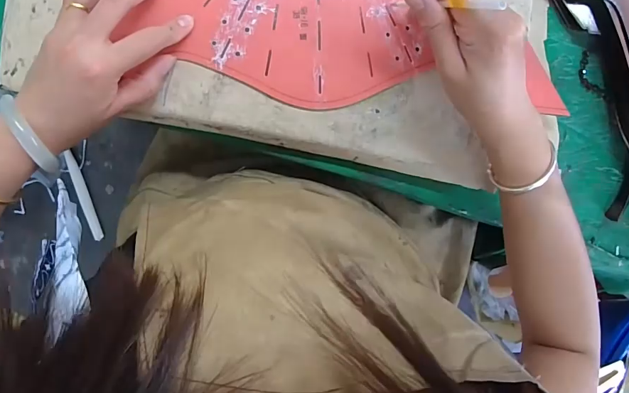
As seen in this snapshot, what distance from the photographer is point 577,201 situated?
0.385 metres

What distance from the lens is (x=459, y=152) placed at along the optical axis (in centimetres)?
32.7

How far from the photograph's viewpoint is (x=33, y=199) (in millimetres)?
910

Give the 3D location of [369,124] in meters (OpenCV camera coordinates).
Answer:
(0.040, -0.051, 0.310)

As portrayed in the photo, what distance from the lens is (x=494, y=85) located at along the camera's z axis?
0.757ft

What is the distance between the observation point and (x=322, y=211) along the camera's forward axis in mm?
262

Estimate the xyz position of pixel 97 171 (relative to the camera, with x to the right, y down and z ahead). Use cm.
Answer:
(-51.5, -5.9, 94.8)

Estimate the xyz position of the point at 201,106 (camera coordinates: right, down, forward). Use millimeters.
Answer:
(-76, -62, 287)

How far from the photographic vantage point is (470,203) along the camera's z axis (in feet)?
1.196

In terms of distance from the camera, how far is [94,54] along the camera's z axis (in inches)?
8.62

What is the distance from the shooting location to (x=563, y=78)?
1.161ft

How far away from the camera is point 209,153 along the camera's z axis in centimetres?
43.3

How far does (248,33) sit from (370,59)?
86 millimetres
